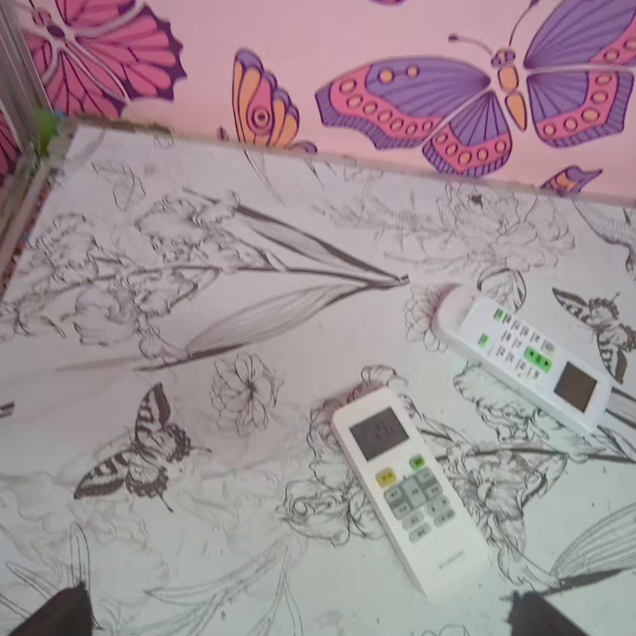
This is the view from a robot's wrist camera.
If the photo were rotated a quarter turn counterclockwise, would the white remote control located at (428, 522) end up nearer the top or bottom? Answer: Top.
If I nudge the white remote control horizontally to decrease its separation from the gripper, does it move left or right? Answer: Left.
